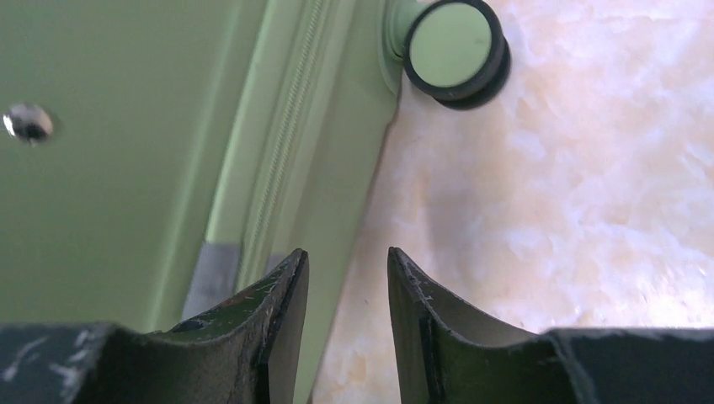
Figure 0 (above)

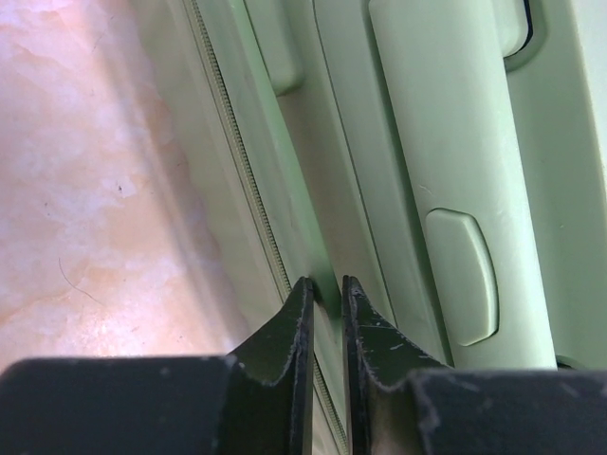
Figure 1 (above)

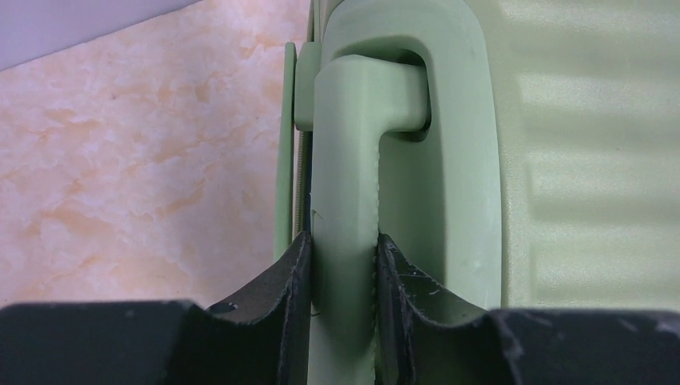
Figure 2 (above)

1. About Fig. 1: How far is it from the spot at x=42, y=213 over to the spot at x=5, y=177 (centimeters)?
They're about 2.7 cm apart.
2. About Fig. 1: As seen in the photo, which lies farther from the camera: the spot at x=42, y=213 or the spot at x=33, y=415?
The spot at x=42, y=213, it's more distant.
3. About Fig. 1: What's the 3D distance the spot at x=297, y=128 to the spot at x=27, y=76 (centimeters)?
Roughly 19.1 cm in a straight line.
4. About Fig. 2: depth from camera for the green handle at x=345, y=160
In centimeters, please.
Estimated at 12.5 cm.
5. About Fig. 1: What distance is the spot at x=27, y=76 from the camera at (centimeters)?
Its depth is about 24.9 cm.
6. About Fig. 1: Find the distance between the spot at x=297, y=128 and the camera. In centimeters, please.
15.8 cm.
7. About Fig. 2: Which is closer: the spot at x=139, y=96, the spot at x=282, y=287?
The spot at x=282, y=287 is closer.
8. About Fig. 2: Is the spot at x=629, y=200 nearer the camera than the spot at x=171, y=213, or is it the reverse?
The spot at x=629, y=200 is the nearer one.
